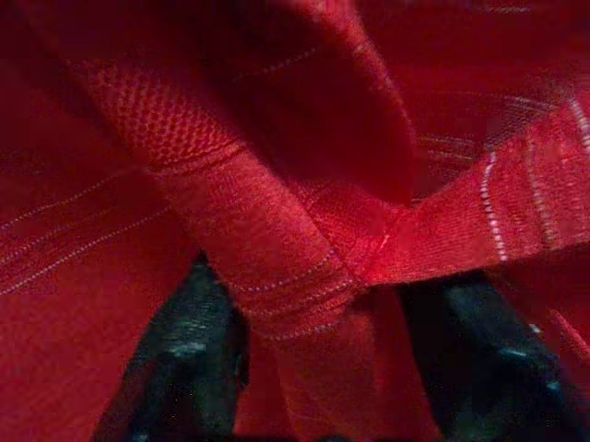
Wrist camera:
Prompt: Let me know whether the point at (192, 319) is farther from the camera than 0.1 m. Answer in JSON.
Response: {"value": false}

